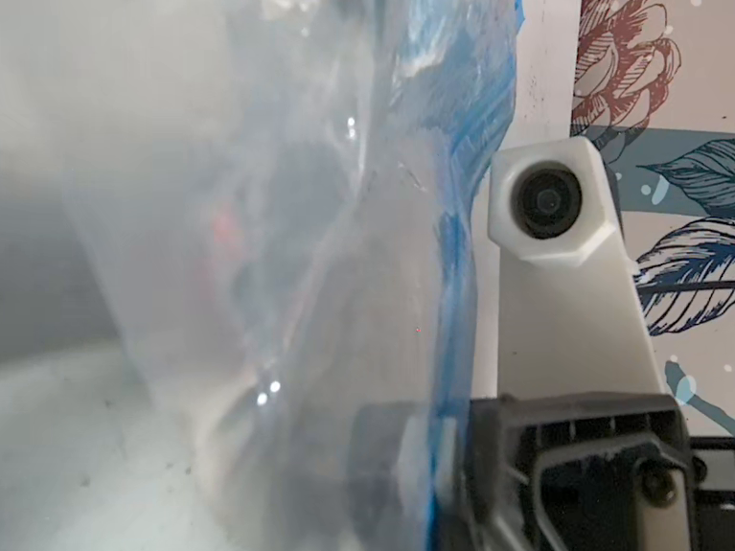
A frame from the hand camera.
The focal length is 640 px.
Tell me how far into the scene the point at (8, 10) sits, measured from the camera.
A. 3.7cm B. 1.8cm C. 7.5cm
C.
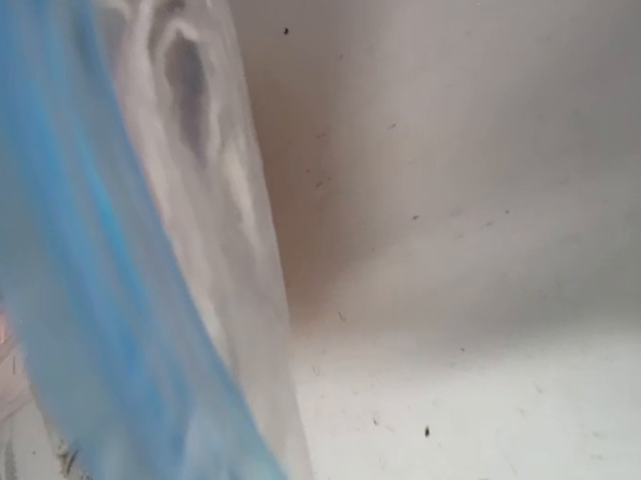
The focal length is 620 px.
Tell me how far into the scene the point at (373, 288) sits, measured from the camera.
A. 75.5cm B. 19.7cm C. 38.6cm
B.
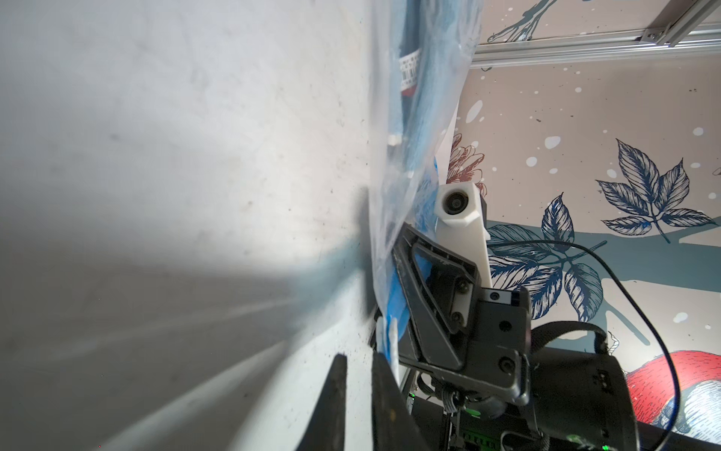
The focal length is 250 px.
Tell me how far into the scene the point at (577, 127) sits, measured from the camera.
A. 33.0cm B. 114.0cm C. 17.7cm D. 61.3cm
D.
